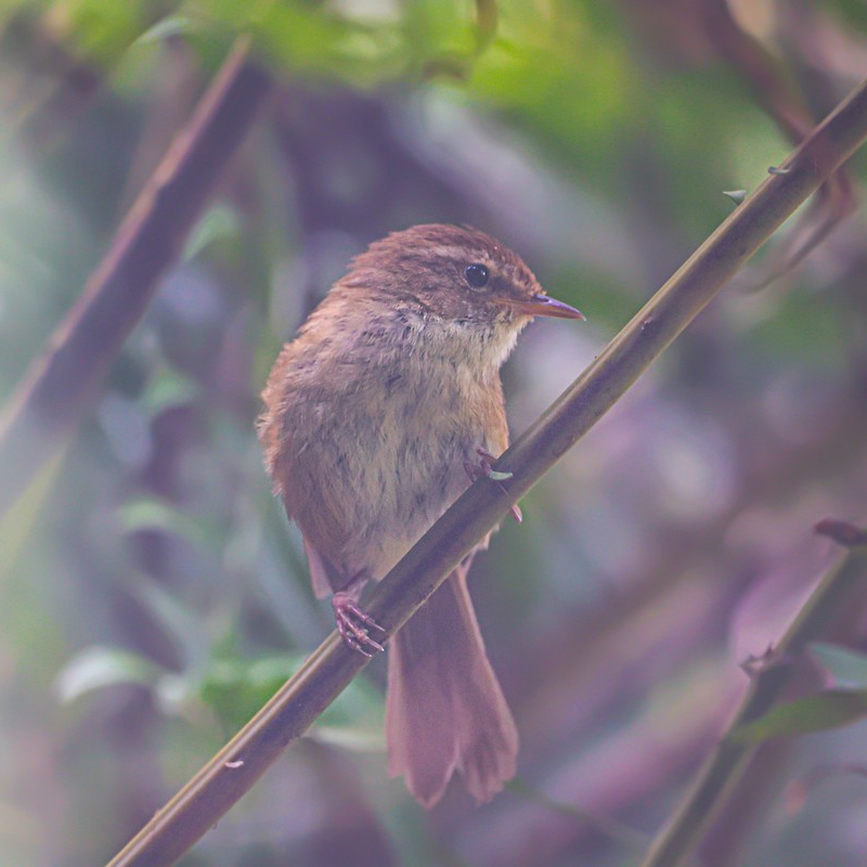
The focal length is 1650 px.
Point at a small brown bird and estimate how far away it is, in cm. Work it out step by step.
Position in the image: (403, 470)
Edge pixels: (395, 233), (426, 806)
Apparent span = √((426 − 395)² + (806 − 233)²) = 574 px
Real span ≈ 11.8 cm
Depth = focal length × real span / apparent span = 1650 × 11.8 / 574 = 33.9 cm
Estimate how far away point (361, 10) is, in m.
0.33
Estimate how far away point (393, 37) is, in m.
0.33
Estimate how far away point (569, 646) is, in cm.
41.1
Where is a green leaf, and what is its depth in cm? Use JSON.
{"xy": [836, 710], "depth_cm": 28.9}
